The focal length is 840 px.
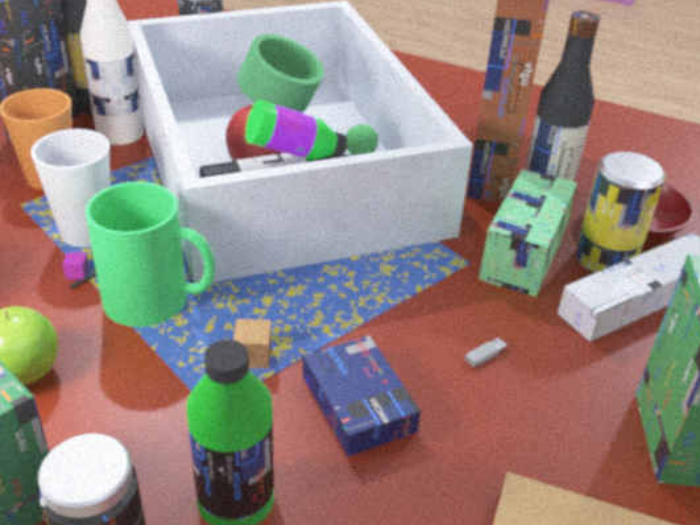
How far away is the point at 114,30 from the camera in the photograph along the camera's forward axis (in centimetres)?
98.5

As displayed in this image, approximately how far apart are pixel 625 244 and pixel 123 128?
0.623 m

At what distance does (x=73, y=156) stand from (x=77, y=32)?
0.782 feet

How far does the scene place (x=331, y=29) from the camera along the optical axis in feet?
3.829

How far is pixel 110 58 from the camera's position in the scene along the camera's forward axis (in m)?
0.998

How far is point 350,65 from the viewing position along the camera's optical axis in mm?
1157

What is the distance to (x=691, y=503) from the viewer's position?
68.3 cm

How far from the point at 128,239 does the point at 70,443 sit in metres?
0.244

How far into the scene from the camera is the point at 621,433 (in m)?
0.737

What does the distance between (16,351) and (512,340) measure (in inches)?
17.91

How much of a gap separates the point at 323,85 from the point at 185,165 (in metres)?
0.447

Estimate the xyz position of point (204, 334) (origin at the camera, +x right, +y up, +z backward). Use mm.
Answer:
(-140, -69, -808)

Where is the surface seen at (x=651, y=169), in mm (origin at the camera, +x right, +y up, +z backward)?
(306, 94, -850)

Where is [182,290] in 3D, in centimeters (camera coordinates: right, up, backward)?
(-16.3, -2.8, -81.7)

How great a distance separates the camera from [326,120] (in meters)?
1.135

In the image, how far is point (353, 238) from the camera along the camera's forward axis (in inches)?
35.29

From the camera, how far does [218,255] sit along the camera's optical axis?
84.9cm

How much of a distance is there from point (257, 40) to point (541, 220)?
0.391 m
